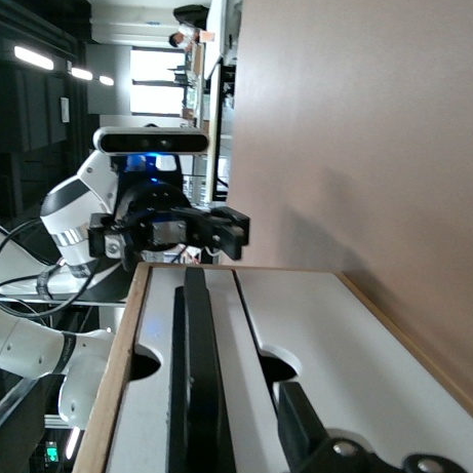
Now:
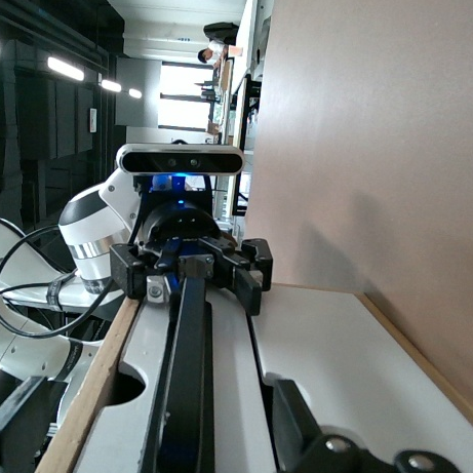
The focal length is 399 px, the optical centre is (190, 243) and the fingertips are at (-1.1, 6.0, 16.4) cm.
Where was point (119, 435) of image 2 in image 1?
[147, 403]
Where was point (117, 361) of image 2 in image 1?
[133, 344]
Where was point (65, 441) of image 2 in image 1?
[103, 410]
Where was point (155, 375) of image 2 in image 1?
[168, 353]
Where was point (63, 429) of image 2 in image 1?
[98, 401]
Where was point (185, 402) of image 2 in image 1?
[204, 369]
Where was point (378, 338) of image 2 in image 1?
[357, 312]
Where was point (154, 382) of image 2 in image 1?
[168, 358]
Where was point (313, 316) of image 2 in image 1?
[298, 295]
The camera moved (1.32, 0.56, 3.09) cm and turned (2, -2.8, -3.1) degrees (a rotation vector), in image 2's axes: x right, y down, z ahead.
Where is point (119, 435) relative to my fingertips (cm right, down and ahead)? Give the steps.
Match in image 1: (147, 403)
Lens distortion: small
Corrected for the turn = (147, 403) rotated by (-2, 2.8, 3.1) degrees = (157, 417)
Parallax in x = 157 - 119 = 38 px
Pixels from centre = 157 - 190 = -33 px
Depth = (focal length · move right - pixels from centre · move ahead) / parallax = (399 · 1.32 - (-33) · 3.09) / 38 = (526.68 - (-101.97)) / 38 = 628.65 / 38 = 16.5 cm
Right of the camera = (x - centre x) · depth / focal length = (119 - 190) · 16.5 / 399 = -2.9 cm
Down from the camera = (y - centre y) · depth / focal length = (435 - 243) · 16.5 / 399 = 7.9 cm
From the fingertips = (right, down, depth) - fingertips = (-2.9, 7.9, 16.5) - (-1.1, 6.0, 16.4) = (-1.8, 1.9, 0.1) cm
Between the fingers? no
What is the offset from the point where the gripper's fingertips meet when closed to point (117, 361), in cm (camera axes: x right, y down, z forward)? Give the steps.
Match in image 1: (133, 344)
Lens distortion: small
Corrected for the turn = (133, 344) rotated by (-2, 2.8, 3.1) degrees = (147, 356)
Parallax in x = 147 - 117 = 30 px
Pixels from centre = 147 - 190 = -43 px
Depth = (focal length · move right - pixels from centre · move ahead) / parallax = (399 · 1.32 - (-43) · 3.09) / 30 = (526.68 - (-132.87)) / 30 = 659.55 / 30 = 22.0 cm
Right of the camera = (x - centre x) · depth / focal length = (117 - 190) · 22.0 / 399 = -4.0 cm
Down from the camera = (y - centre y) · depth / focal length = (361 - 243) · 22.0 / 399 = 6.5 cm
From the fingertips = (right, down, depth) - fingertips = (-4.0, 6.5, 22.0) - (-1.1, 6.0, 16.4) = (-2.9, 0.5, 5.6) cm
Between the fingers? no
